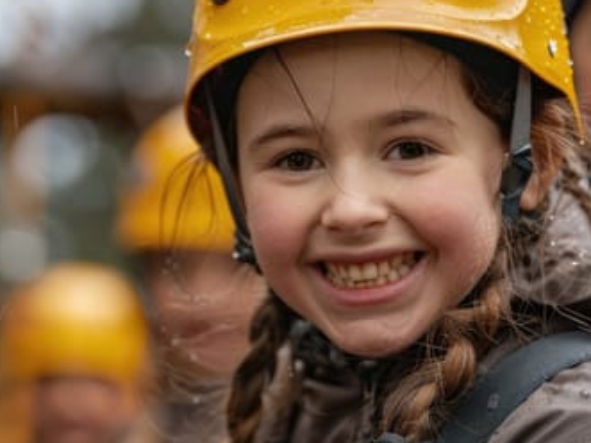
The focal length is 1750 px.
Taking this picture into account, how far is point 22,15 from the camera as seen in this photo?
22.2 feet

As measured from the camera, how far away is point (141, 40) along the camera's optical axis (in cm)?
1736

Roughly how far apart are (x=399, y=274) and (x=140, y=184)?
424 centimetres

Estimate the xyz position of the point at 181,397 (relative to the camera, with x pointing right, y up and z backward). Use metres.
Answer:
(-0.19, -0.29, -2.88)

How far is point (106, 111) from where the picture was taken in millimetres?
7077

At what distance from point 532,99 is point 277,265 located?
40 centimetres

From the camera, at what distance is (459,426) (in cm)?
203

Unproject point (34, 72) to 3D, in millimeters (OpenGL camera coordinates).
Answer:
(-1033, 591, -6877)

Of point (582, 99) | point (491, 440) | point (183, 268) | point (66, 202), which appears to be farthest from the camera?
point (66, 202)

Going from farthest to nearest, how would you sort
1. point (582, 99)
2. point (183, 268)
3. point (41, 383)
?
1. point (41, 383)
2. point (183, 268)
3. point (582, 99)

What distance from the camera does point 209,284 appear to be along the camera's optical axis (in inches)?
128

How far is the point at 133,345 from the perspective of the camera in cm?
706

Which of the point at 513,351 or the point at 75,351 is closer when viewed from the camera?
the point at 513,351

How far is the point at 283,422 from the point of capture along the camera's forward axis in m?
2.35

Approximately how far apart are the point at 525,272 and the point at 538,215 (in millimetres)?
100

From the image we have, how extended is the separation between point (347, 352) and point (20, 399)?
422 cm

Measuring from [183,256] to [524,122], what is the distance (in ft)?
4.03

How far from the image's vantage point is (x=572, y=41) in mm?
3363

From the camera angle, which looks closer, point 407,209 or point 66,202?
point 407,209

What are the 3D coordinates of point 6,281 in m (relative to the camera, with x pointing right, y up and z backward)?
(-1.03, -0.21, -6.19)

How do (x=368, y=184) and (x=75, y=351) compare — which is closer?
(x=368, y=184)

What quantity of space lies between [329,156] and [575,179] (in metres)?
0.39

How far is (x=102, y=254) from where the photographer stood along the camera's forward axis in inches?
688
